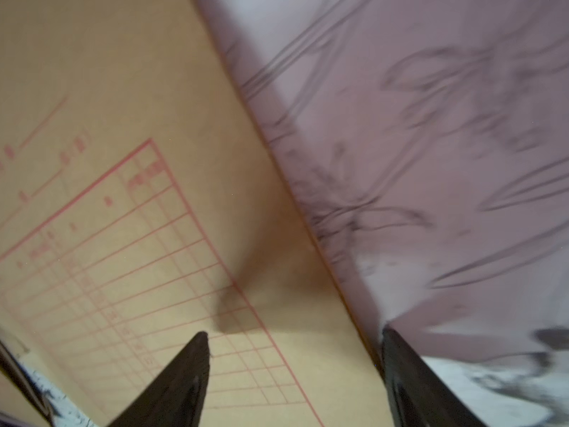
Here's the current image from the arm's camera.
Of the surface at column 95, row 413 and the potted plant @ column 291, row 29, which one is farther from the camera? The camera can't see the potted plant from here.
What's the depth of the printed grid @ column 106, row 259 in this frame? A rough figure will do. 11 centimetres
